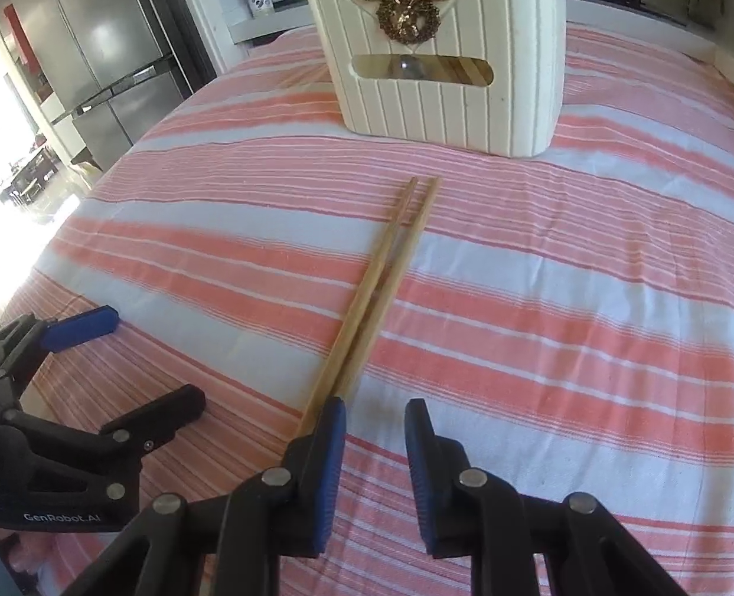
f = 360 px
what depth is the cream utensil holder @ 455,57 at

17.2 centimeters

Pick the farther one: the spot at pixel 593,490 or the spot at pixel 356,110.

the spot at pixel 356,110

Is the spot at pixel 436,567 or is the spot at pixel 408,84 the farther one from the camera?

the spot at pixel 408,84

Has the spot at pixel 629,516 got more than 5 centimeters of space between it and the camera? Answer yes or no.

yes

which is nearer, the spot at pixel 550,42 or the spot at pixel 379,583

the spot at pixel 379,583

